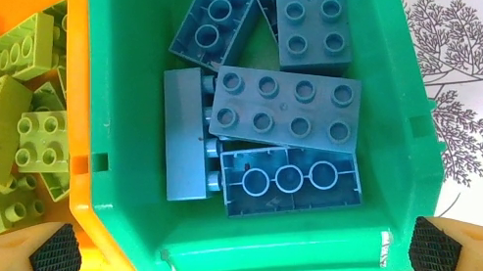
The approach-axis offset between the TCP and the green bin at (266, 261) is 1.8 in.
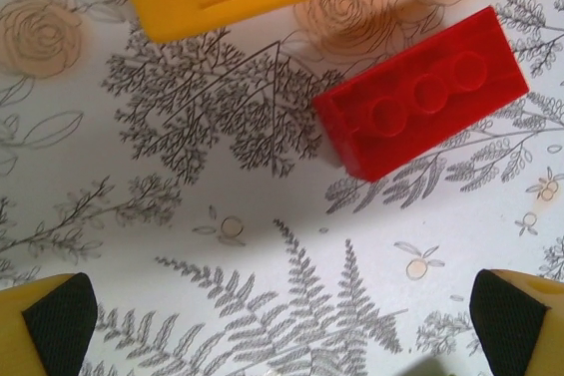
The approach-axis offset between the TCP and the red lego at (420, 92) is 2.0 in.
